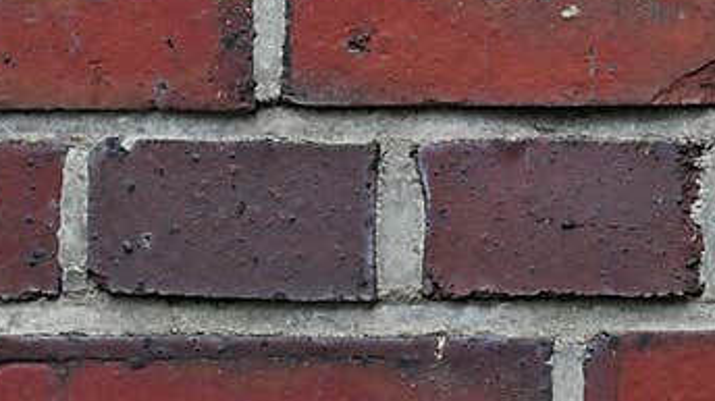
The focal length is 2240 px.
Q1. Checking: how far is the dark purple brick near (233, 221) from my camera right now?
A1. 908 millimeters

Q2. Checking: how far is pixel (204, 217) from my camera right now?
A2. 908 millimeters

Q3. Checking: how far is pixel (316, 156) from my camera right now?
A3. 906 millimeters

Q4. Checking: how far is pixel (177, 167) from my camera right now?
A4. 907 millimeters

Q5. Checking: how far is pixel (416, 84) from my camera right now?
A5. 905 millimeters

